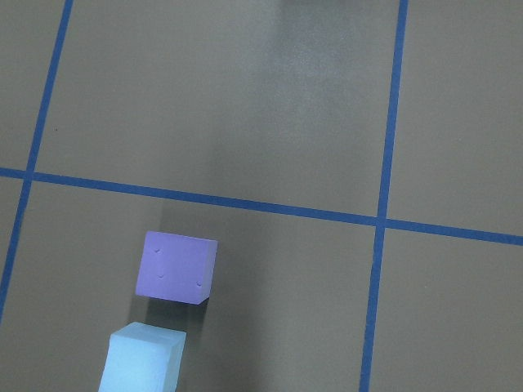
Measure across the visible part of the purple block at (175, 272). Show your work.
Actual span: about 6.1 cm
Opposite edges: (171, 301), (181, 235)
Span in pixels = sqrt((181 - 171)^2 + (301 - 235)^2) = 67 px
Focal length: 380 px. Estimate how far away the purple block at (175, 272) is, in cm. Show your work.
Distance from the camera = focal length * actual span / span in pixels = 380 * 6.1 / 67 = 34.6 cm
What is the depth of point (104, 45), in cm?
44.9
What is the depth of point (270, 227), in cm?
41.4
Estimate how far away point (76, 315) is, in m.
0.409
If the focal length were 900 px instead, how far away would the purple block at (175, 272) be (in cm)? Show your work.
Distance from the camera = focal length * actual span / span in pixels = 900 * 6.1 / 67 = 81.9 cm
